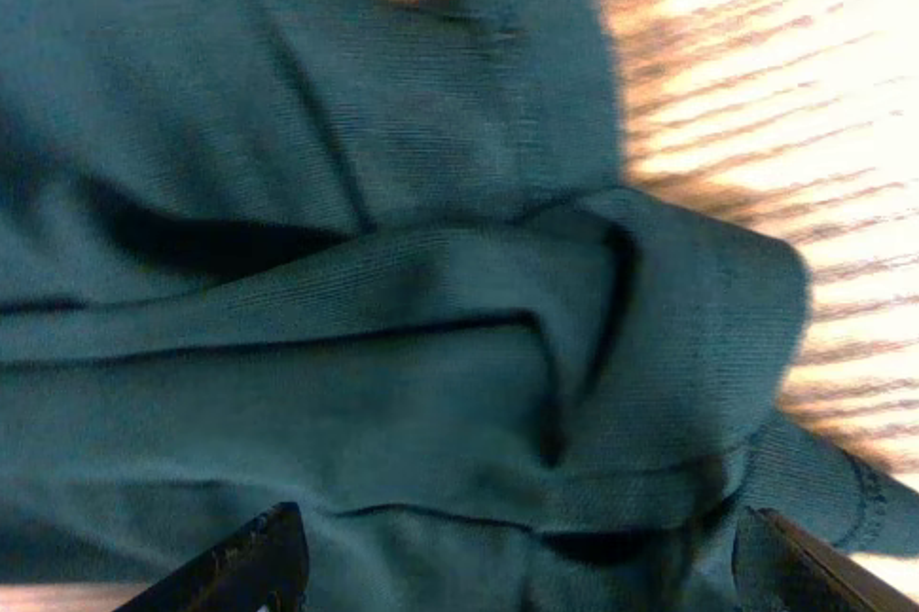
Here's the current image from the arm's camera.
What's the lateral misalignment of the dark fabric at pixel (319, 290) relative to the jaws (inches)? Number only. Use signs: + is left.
+1.6
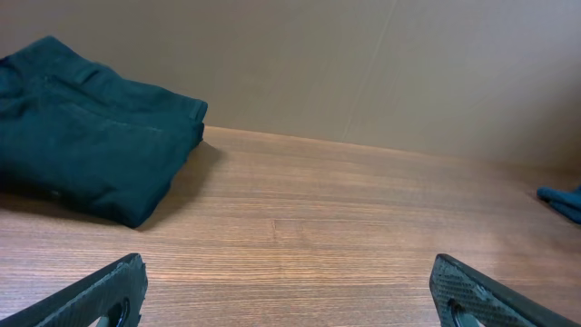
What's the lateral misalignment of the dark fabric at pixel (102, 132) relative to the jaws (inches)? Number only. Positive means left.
+9.1
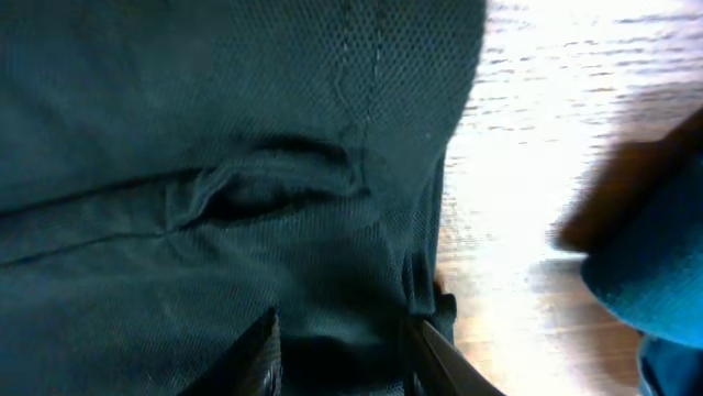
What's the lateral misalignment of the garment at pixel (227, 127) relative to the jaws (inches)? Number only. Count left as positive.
+0.9
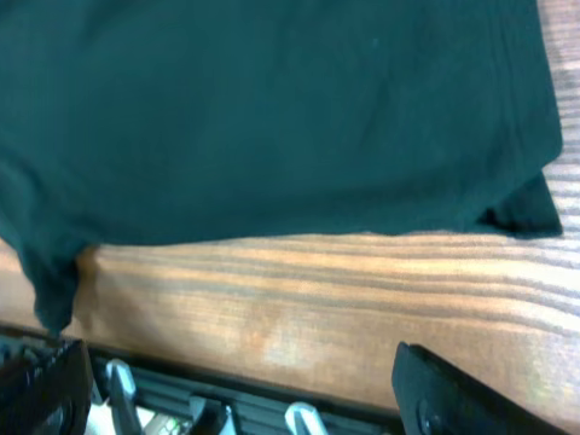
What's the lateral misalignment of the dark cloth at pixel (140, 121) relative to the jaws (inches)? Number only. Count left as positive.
+3.3
